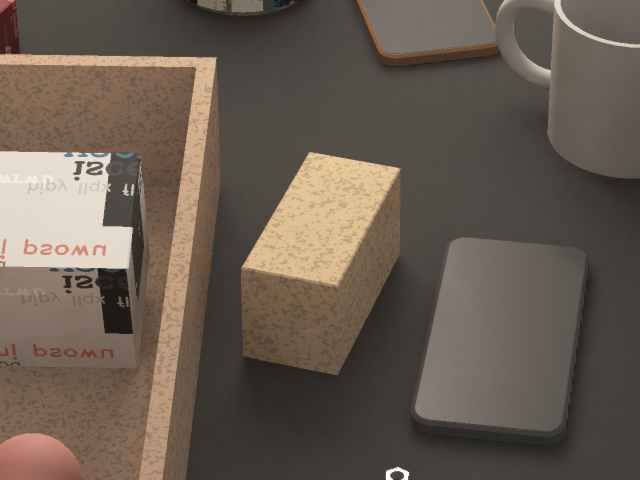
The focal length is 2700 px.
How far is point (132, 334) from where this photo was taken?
1.230m

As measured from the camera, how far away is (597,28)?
4.640 ft

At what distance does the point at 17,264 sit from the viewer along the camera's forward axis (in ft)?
3.932

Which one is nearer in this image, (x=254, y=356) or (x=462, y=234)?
(x=254, y=356)

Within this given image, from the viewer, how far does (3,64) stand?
1.328 metres

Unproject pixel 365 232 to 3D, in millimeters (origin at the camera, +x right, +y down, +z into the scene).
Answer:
(21, -3, 1251)

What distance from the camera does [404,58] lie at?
1460mm

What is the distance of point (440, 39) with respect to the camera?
147.1 centimetres

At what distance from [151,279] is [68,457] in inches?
7.01

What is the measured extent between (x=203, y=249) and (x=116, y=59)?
0.121 metres

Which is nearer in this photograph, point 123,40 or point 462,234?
point 462,234

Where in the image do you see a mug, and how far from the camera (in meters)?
(586, 79), 1.353 meters

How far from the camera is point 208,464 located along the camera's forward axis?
1.198 m

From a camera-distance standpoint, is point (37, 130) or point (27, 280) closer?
point (27, 280)

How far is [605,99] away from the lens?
1.353 m

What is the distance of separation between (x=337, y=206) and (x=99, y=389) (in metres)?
0.141

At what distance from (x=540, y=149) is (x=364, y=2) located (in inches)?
6.38

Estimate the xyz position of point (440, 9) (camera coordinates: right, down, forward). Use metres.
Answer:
(0.067, -0.128, 1.497)
